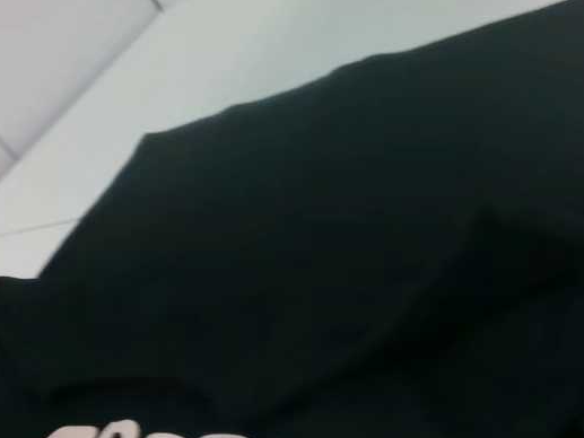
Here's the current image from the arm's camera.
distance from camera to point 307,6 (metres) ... 0.806
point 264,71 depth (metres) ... 0.719
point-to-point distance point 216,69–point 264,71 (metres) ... 0.112
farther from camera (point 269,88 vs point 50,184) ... point 50,184
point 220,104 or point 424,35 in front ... point 424,35
